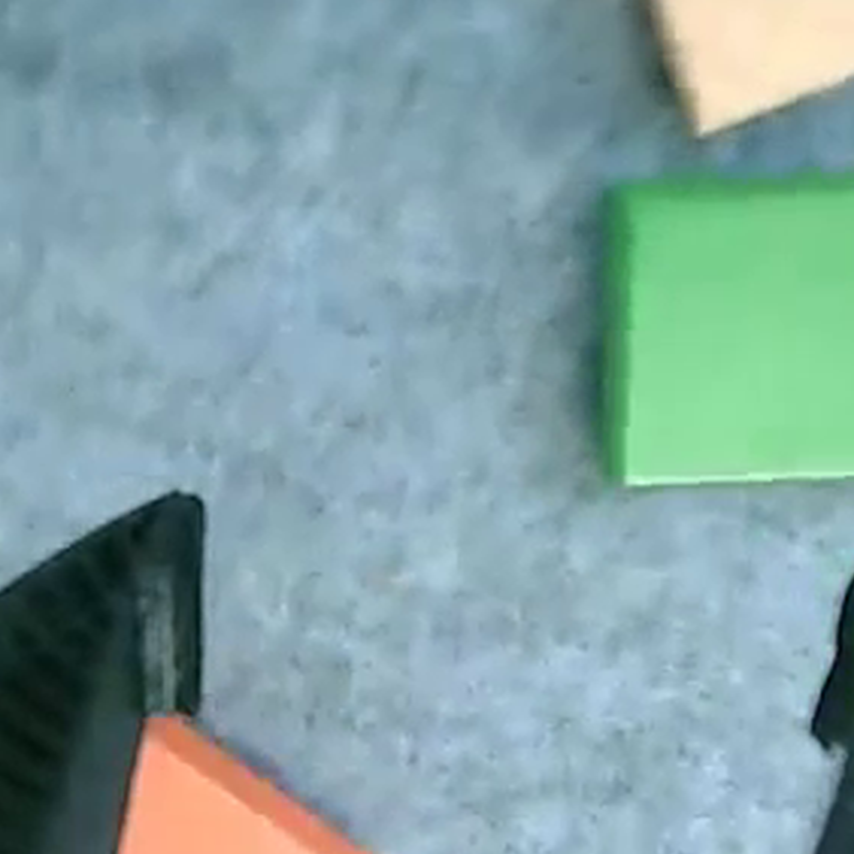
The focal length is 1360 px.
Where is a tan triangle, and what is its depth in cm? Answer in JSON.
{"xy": [770, 7], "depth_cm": 14.0}
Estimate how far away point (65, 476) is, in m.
0.17
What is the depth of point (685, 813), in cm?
18.3
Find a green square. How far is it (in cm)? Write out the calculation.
Pixel: (770, 322)
Opposite edges: (773, 177), (773, 479)
Size in pixels = 479 - 177 = 302 px
Actual size ≈ 3.5 cm
Distance = focal length × actual size / size in pixels = 1360 × 3.5 / 302 = 15.8 cm
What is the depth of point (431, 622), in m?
0.17
